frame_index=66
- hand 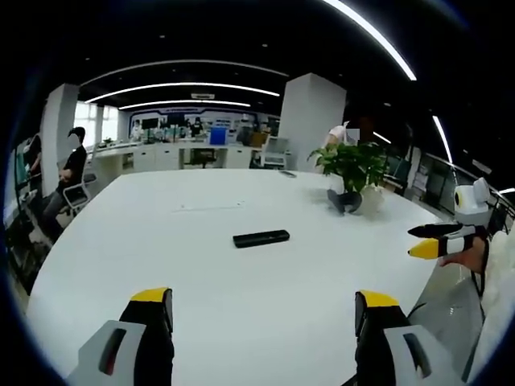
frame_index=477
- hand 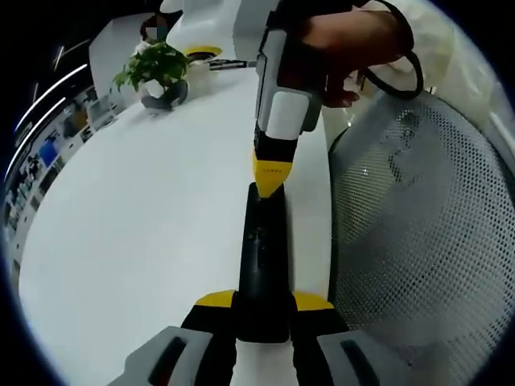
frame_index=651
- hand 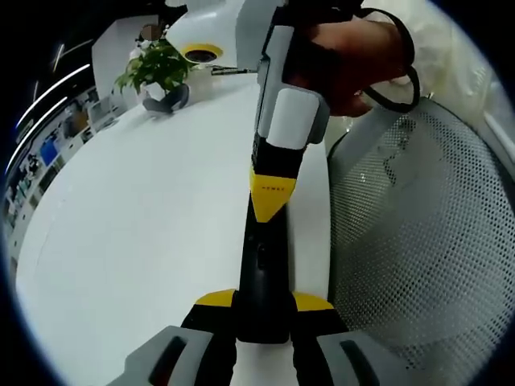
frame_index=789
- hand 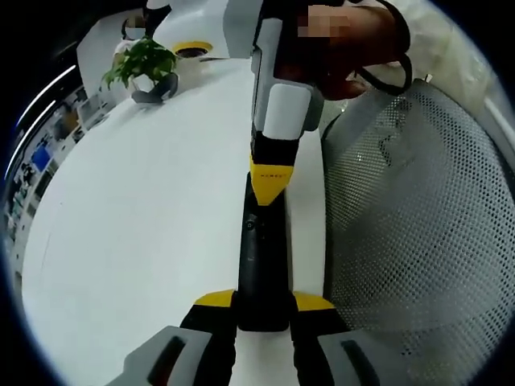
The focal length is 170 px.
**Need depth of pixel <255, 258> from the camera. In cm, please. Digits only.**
13.4

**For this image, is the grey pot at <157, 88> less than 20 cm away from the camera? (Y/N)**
N

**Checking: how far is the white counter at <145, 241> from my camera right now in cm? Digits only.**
15.0

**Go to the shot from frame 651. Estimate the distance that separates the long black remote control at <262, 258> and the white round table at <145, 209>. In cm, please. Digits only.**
16.6

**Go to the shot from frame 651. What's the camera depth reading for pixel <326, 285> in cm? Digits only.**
12.9

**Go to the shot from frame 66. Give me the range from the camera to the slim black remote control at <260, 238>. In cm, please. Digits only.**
42.5

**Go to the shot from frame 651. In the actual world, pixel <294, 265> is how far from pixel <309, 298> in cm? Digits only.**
4.9

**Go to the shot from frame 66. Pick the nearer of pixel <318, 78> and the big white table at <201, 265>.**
big white table at <201, 265>

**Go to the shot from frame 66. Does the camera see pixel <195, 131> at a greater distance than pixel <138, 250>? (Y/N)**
Y

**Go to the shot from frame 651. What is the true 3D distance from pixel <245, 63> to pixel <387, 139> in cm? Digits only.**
15.5

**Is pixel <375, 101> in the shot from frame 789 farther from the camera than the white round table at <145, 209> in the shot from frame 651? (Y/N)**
N

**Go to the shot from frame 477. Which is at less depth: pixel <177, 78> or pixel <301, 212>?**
pixel <301, 212>

